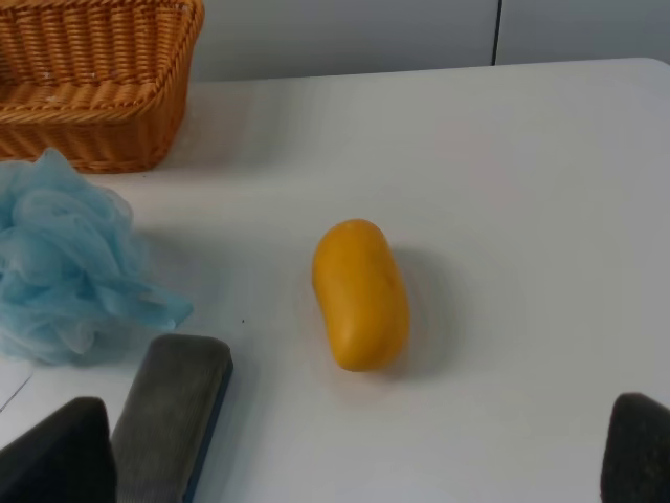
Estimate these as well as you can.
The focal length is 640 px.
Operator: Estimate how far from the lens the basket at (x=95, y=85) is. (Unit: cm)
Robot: Maybe 62 cm.
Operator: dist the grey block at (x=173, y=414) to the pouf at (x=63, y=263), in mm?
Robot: Somewhere around 104 mm.
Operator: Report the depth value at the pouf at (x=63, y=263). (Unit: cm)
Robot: Looks like 35 cm.
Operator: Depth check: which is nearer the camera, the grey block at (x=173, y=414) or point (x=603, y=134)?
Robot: The grey block at (x=173, y=414) is nearer the lens.
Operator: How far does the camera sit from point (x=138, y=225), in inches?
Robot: Looks like 20 in.
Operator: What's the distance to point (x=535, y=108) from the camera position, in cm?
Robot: It's about 57 cm away.
